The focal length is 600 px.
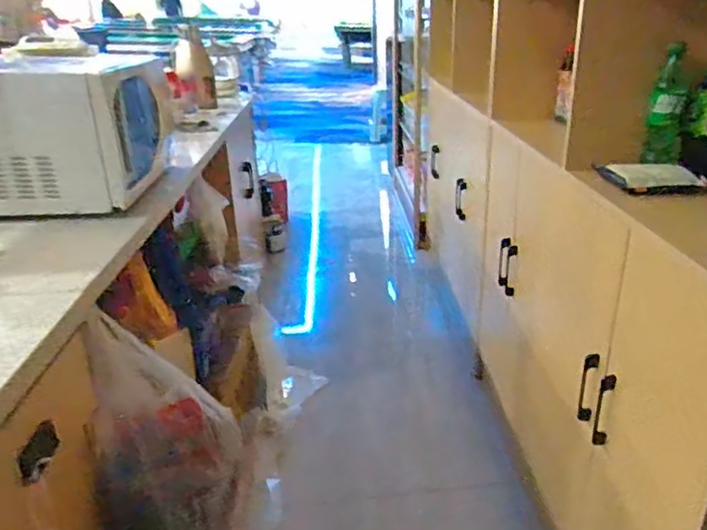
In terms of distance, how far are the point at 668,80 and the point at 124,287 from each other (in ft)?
3.488

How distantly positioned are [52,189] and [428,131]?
6.366ft

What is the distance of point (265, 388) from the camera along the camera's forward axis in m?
1.938

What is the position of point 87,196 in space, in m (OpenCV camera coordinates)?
(-0.471, -0.120, 1.175)

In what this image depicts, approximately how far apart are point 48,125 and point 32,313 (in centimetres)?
45.3

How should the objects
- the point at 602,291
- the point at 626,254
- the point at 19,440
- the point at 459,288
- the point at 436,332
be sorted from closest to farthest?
the point at 19,440
the point at 626,254
the point at 602,291
the point at 459,288
the point at 436,332

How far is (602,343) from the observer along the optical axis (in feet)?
3.282

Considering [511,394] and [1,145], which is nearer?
[1,145]

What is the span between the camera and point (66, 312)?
2.737ft

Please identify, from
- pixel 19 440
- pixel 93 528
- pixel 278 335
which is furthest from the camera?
pixel 278 335

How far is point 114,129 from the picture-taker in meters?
1.146

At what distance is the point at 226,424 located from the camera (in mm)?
1123

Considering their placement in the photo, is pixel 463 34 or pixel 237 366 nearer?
pixel 237 366

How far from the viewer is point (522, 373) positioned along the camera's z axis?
1.485 m

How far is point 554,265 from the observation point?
125.3 centimetres

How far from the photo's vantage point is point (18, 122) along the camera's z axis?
3.748 ft

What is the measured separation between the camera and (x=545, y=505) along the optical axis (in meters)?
1.331

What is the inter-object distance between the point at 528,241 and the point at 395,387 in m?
1.167

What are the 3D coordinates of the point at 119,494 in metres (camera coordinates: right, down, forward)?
(-0.354, 0.356, 0.976)

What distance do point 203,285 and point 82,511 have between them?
0.886 metres

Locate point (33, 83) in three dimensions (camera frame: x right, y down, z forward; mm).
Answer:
(-527, -301, 1114)

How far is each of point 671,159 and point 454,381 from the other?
143.1 cm

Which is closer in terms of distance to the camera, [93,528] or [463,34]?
[93,528]
